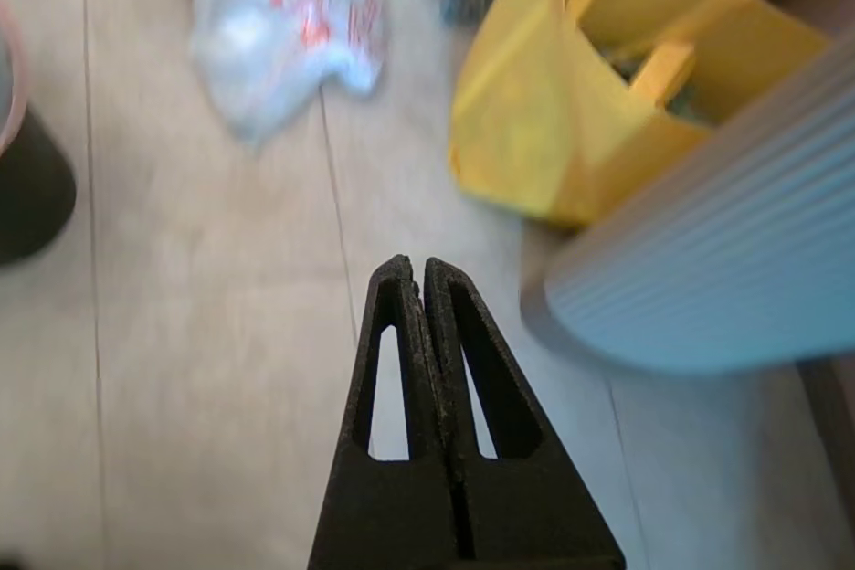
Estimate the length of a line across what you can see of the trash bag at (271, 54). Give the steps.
True size ≈ 23.9 cm
Opposite edges: (192, 57), (385, 50)
Size in the image = √((385 − 192)² + (57 − 50)²) = 193 px
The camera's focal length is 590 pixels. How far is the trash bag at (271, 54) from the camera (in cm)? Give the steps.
Depth = focal length × true size ÷ size in the image = 590 × 23.9 ÷ 193 = 73.1 cm
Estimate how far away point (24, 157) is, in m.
0.573
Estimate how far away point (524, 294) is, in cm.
72.6
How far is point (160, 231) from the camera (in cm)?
72.2
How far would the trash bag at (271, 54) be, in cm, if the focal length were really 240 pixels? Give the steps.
Depth = focal length × true size ÷ size in the image = 240 × 23.9 ÷ 193 = 29.7 cm
